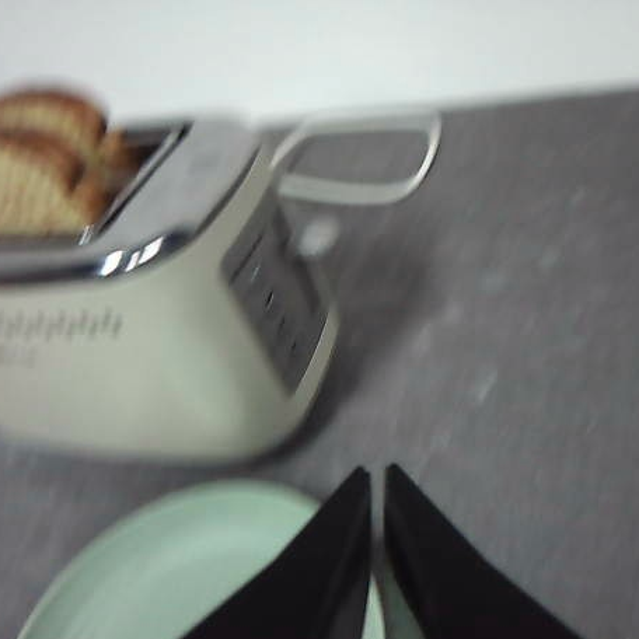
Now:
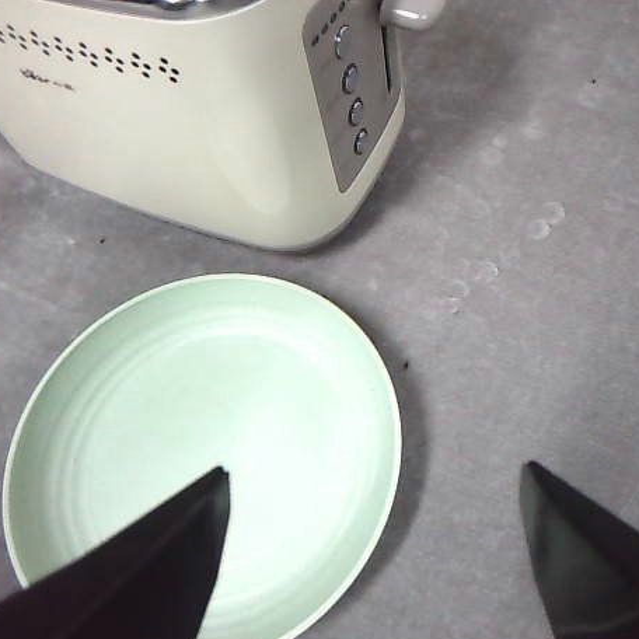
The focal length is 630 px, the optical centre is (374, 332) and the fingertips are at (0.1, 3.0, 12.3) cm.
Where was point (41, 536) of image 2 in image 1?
out of view
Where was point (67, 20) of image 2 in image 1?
[26, 304]
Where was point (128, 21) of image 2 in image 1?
[74, 295]
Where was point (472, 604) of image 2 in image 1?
out of view
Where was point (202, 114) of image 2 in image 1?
[148, 356]
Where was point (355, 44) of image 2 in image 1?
[270, 276]
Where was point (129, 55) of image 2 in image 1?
[79, 322]
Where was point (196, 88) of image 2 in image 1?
[140, 337]
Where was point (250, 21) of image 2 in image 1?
[174, 274]
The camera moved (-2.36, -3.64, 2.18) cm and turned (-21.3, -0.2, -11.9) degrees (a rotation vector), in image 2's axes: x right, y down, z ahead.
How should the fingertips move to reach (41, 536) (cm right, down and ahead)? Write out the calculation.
Same point in image 1: out of view, so can't triangulate
Depth ≈ 31.5 cm
Right of the camera ≈ -16.5 cm
Down from the camera ≈ 10.1 cm
Offset = (right, down, depth) - fingertips = (-16.5, 10.1, 31.5) - (0.1, 3.0, 12.3) = (-16.6, 7.1, 19.2) cm
If I closed now, would that point be between the fingertips? no
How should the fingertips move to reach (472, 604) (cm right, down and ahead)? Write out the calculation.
Same point in image 1: out of view, so can't triangulate
Depth ≈ 29.5 cm
Right of the camera = (x - centre x) · depth / focal length = (472 - 374) · 29.5 / 630 = 4.6 cm
Down from the camera = (y - centre y) · depth / focal length = (604 - 332) · 29.5 / 630 = 12.7 cm
Offset = (right, down, depth) - fingertips = (4.6, 12.7, 29.5) - (0.1, 3.0, 12.3) = (4.5, 9.7, 17.2) cm
If I closed now, would that point be between the fingertips? no
